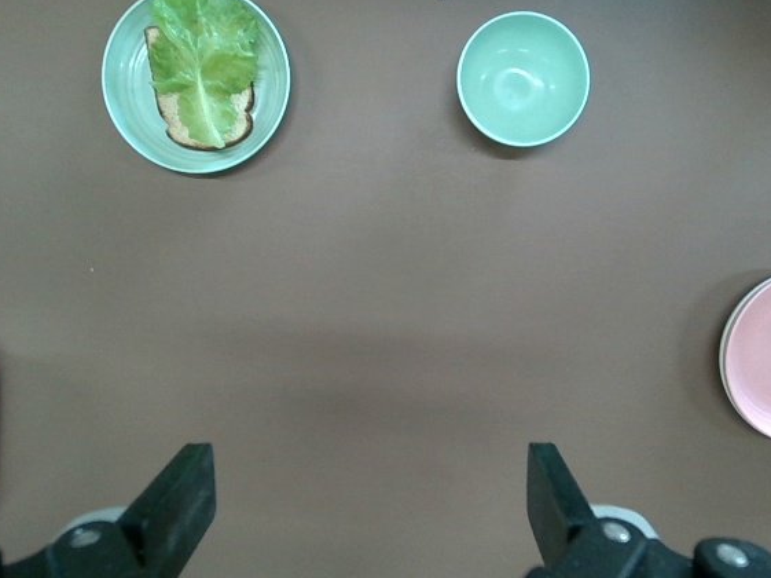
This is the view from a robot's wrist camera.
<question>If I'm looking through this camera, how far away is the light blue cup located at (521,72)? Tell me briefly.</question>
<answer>The camera sees the light blue cup located at (521,72) at a depth of 22.4in.</answer>
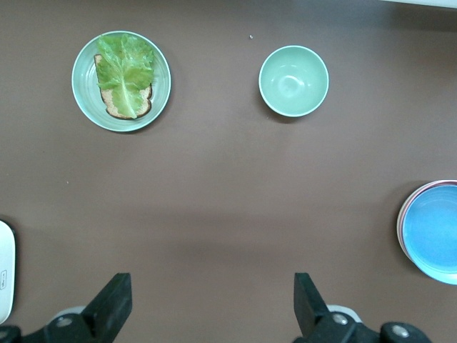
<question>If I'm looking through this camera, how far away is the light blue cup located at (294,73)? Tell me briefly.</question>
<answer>The camera sees the light blue cup located at (294,73) at a depth of 22.0in.</answer>
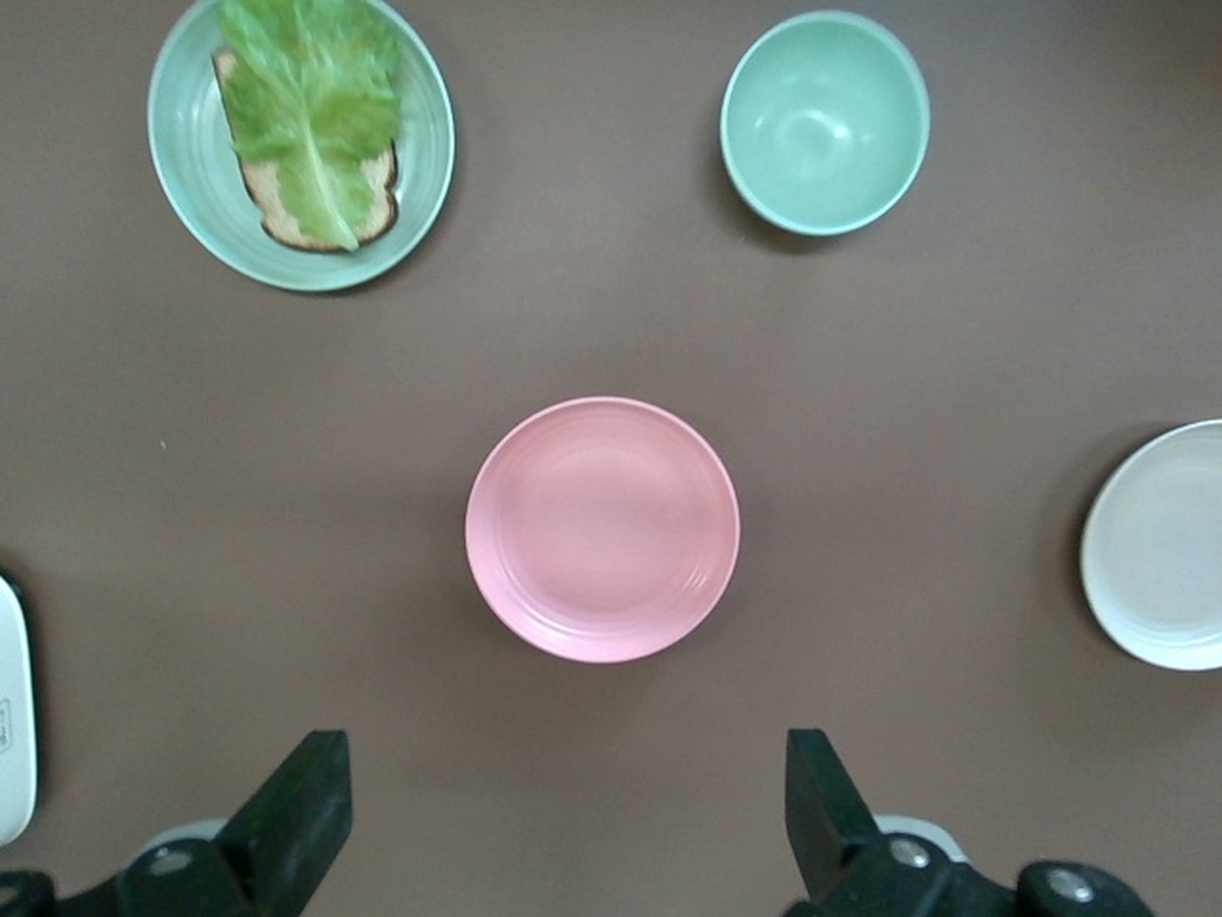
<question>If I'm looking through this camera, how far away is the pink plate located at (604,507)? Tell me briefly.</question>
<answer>The camera sees the pink plate located at (604,507) at a depth of 21.9in.</answer>
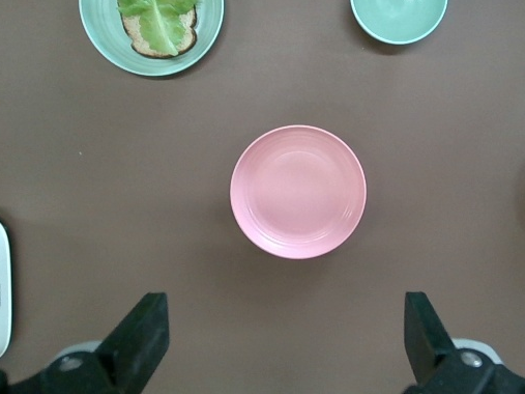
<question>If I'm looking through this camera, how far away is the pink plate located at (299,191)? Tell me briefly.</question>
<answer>The camera sees the pink plate located at (299,191) at a depth of 23.9in.</answer>
